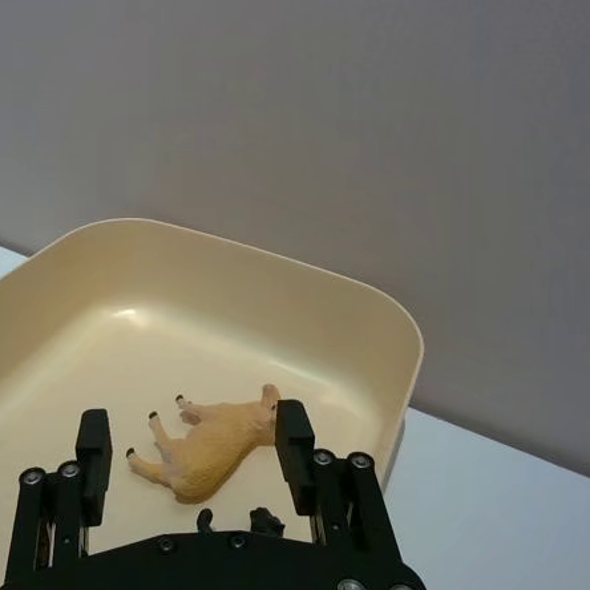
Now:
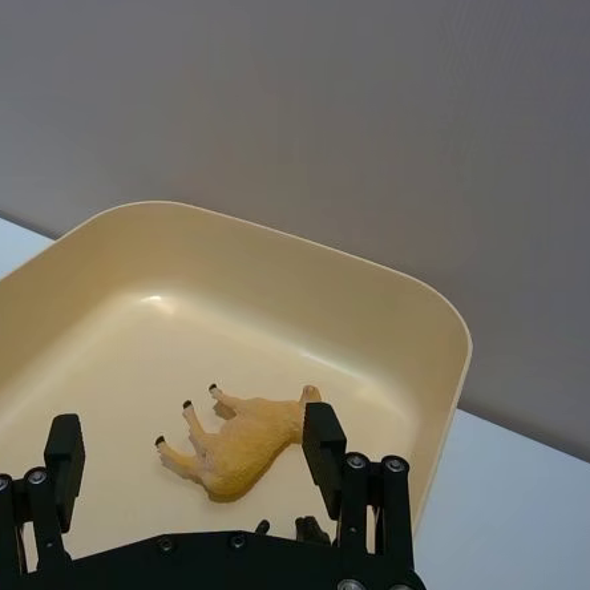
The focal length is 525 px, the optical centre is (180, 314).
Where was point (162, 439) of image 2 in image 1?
[132, 450]
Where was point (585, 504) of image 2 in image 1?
[531, 495]
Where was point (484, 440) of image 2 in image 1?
[439, 439]
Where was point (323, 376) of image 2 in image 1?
[288, 382]
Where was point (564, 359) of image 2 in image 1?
[507, 359]
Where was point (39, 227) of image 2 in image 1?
[13, 245]
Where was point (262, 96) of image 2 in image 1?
[222, 118]
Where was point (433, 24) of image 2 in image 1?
[372, 53]
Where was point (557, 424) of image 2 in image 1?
[506, 421]
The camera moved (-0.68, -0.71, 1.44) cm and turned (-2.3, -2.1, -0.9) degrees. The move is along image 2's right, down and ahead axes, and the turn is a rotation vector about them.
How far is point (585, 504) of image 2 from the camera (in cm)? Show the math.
Same point in image 1: (531, 495)
Lens distortion: small
With the camera's turn undone = (531, 495) rotated by (2.3, 2.1, 0.9) degrees = (552, 482)
Parallax in x = 552 - 585 = -33 px
Pixels from centre = 552 - 180 = 372 px
Depth = (focal length * move right - pixels from centre * move ahead) / parallax = (525 * (-0.68) - 372 * 1.44) / (-33) = (-357 - 535.68) / (-33) = -892.68 / (-33) = 27.1 cm
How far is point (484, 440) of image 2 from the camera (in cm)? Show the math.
Same point in image 1: (439, 439)
Lens distortion: small
With the camera's turn undone = (439, 439) rotated by (2.3, 2.1, 0.9) degrees = (459, 423)
Parallax in x = 459 - 484 = -25 px
Pixels from centre = 459 - 180 = 279 px
Depth = (focal length * move right - pixels from centre * move ahead) / parallax = (525 * (-0.68) - 279 * 1.44) / (-25) = (-357 - 401.76) / (-25) = -758.76 / (-25) = 30.4 cm
